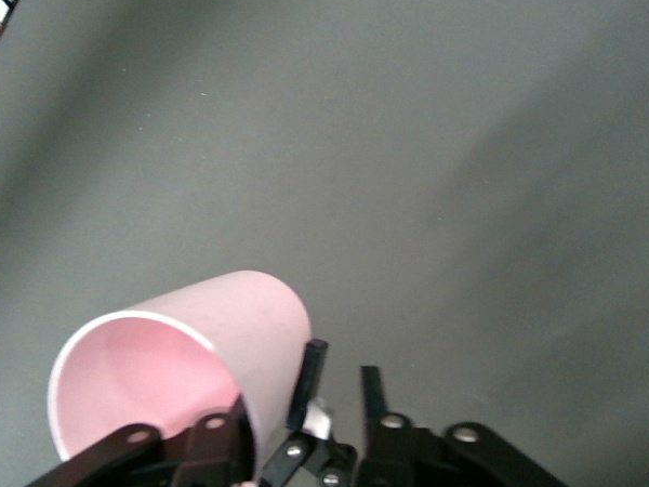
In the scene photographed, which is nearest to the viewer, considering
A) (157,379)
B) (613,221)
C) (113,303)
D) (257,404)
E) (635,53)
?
(257,404)

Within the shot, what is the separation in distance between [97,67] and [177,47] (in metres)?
0.114

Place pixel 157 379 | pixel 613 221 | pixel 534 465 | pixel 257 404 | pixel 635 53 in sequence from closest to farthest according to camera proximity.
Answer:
pixel 534 465 < pixel 257 404 < pixel 157 379 < pixel 635 53 < pixel 613 221

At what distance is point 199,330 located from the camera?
11.9 centimetres

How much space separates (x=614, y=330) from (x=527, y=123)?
0.326m

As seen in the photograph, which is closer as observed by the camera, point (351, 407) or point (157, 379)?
point (157, 379)

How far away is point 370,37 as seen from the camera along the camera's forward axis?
1.652 feet

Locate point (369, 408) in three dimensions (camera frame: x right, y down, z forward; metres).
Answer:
(0.014, 0.051, 0.129)

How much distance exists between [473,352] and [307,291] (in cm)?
26.4

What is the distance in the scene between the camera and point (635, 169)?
1.680 ft

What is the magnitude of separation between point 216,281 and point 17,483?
98.6 centimetres

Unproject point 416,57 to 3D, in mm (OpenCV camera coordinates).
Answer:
(112, -225, 504)

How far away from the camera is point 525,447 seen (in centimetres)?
66.0

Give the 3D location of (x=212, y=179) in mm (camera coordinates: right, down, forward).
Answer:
(-154, -89, 583)

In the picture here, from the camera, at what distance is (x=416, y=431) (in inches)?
4.49

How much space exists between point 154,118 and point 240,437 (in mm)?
537

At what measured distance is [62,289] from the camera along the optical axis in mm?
670

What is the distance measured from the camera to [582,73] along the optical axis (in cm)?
48.7

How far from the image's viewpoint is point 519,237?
21.94 inches

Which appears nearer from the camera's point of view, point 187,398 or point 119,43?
point 187,398

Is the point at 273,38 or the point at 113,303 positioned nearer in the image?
the point at 273,38

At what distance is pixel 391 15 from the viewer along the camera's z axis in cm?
49.3

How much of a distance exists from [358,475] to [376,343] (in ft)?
1.838
